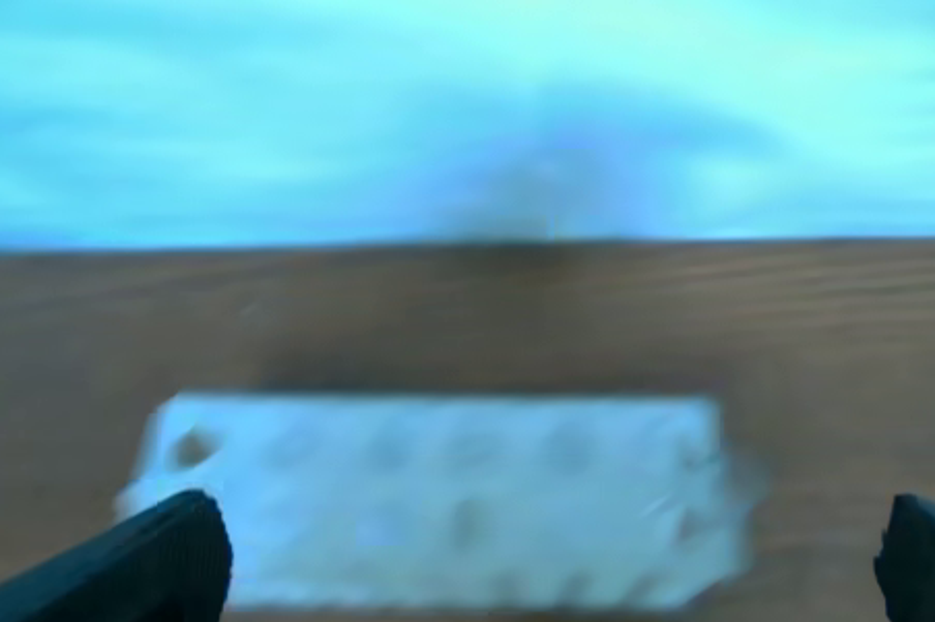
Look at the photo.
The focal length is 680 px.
| the white rack at (443,499) distance (gripper tips) | 11.2 centimetres |
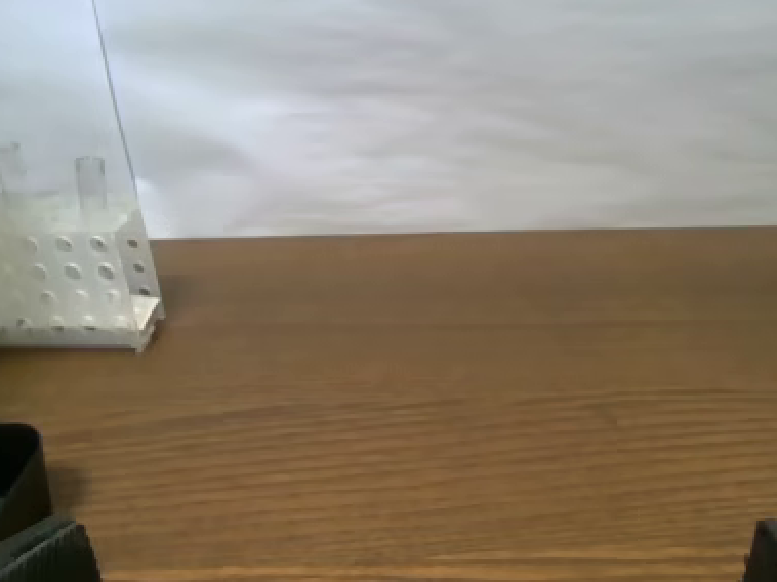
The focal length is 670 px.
| the rack at (1,277) distance (gripper tips) | 43.6 centimetres |
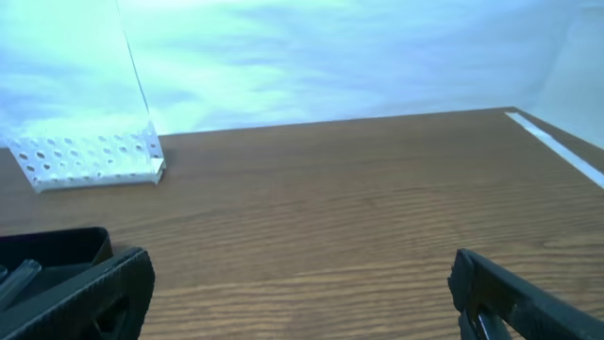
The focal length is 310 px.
| the tray at (52,250) distance (gripper tips) | 34.0 centimetres |
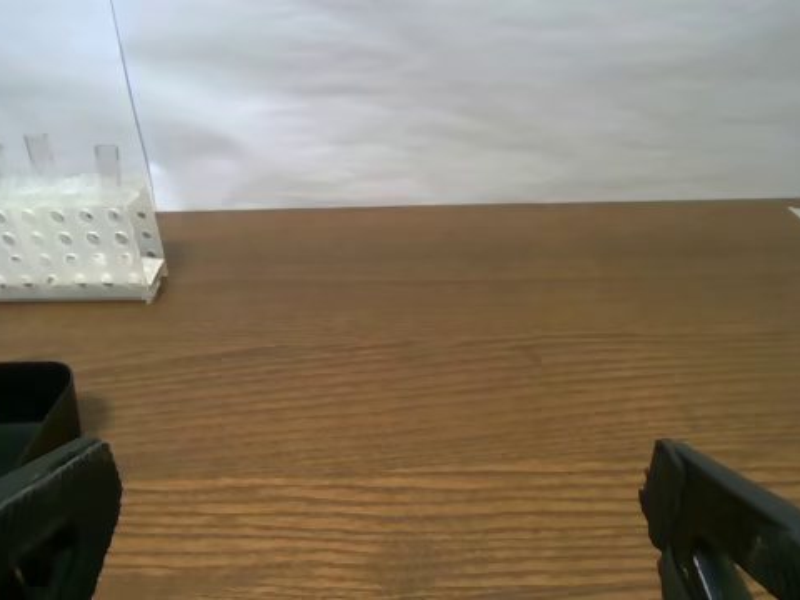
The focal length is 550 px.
| the rack at (29,242) distance (gripper tips) | 44.0 centimetres |
